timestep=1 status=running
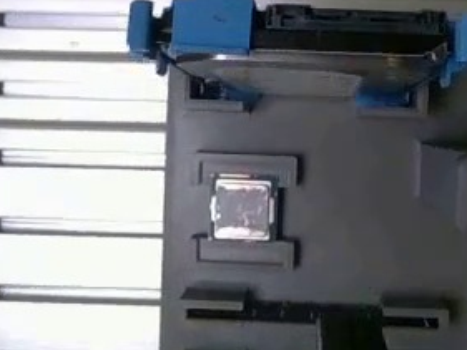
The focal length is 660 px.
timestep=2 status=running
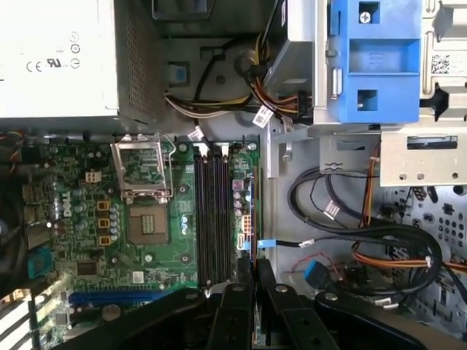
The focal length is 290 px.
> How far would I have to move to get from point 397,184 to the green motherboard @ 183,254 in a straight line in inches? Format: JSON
{"answer_in": 9}
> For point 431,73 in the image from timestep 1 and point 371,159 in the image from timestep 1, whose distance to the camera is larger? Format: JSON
{"answer": "point 371,159 in the image from timestep 1"}
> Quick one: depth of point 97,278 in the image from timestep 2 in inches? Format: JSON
{"answer_in": 12}
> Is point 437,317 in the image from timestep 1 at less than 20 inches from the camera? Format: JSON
{"answer": true}
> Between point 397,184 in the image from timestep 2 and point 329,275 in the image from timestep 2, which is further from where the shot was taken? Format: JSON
{"answer": "point 329,275 in the image from timestep 2"}
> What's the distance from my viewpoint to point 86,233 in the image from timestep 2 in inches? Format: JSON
{"answer_in": 12}
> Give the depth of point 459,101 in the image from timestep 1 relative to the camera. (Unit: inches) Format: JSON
{"answer_in": 14}
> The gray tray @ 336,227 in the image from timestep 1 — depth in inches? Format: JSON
{"answer_in": 14}
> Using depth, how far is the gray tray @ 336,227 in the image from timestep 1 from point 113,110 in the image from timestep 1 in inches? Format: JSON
{"answer_in": 6}
